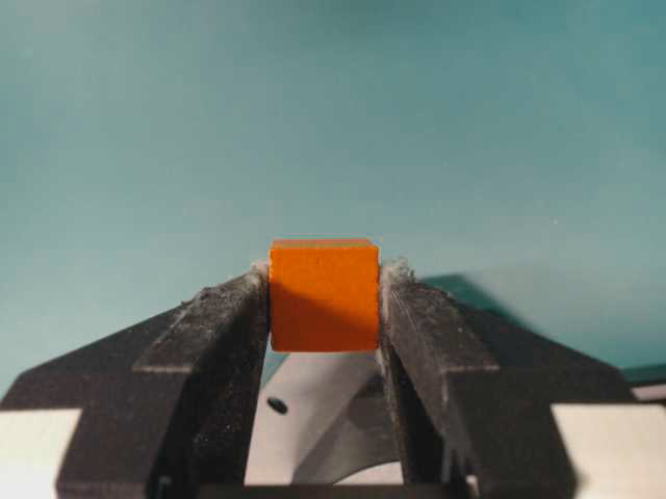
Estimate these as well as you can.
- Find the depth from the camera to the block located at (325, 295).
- 14.2 cm
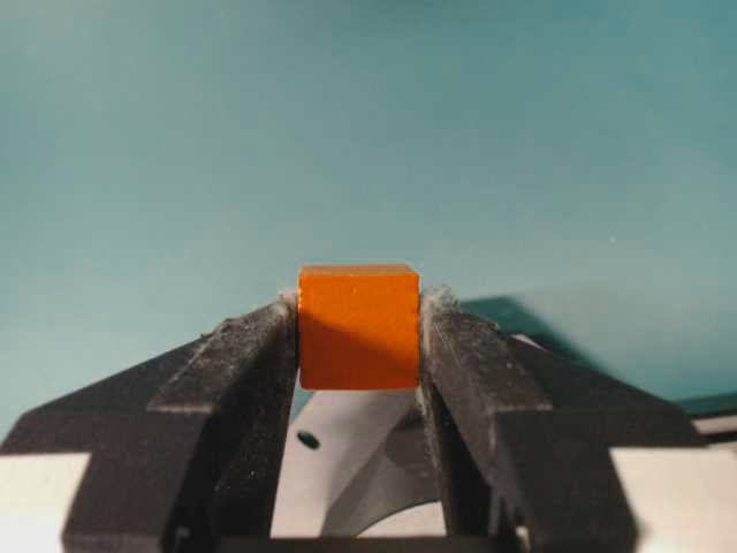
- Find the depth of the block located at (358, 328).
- 14.2 cm
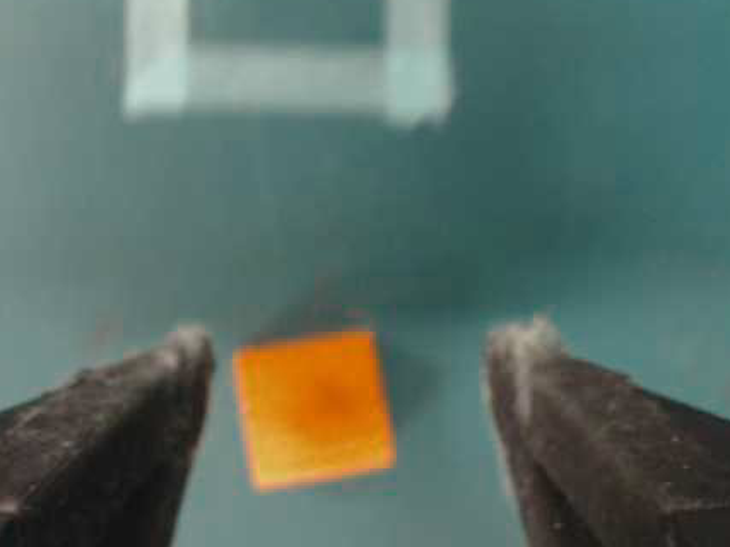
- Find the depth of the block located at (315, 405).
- 20.6 cm
